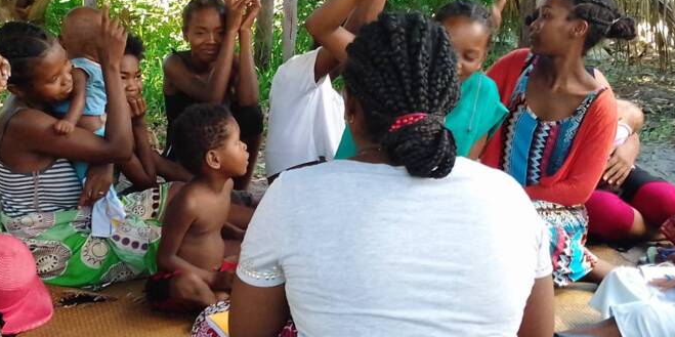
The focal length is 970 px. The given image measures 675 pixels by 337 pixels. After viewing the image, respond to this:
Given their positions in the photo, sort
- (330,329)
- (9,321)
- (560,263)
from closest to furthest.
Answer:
(330,329)
(9,321)
(560,263)

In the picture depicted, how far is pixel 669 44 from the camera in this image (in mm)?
7188

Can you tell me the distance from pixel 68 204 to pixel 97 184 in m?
0.14

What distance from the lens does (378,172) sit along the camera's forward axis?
1843mm

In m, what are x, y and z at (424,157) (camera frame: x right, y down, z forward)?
(0.16, -0.02, 1.78)

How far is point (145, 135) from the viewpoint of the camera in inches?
163

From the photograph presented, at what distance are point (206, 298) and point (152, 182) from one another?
0.97 m

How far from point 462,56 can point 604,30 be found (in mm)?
591

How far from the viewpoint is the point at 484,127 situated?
3500 millimetres

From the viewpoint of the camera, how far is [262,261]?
1890 millimetres

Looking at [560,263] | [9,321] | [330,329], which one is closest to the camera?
[330,329]

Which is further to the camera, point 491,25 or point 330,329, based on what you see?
point 491,25

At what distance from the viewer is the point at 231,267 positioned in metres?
3.59

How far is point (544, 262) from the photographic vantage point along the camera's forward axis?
2.02 m

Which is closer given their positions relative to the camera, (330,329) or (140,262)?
(330,329)

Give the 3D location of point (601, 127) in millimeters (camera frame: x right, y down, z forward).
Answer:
(969, -152, 3616)

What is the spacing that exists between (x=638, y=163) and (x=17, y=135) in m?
4.17

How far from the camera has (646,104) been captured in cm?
804

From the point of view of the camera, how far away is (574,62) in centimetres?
369

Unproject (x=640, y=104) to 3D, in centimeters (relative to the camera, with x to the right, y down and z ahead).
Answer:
(247, -52, 804)

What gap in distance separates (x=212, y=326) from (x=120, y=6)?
6.17m

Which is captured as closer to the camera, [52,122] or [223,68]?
[52,122]

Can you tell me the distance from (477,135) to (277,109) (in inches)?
35.7
